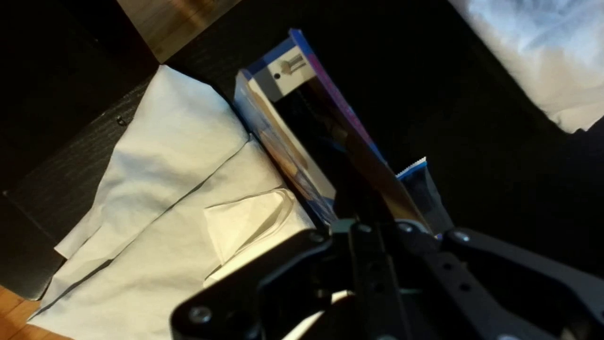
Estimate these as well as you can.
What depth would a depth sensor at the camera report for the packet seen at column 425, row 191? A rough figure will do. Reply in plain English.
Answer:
14 in or so.
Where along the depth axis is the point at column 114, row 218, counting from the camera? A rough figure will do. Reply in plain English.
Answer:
Close to 11 in.
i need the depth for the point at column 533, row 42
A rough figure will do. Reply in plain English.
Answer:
It's roughly 12 in from the lens.
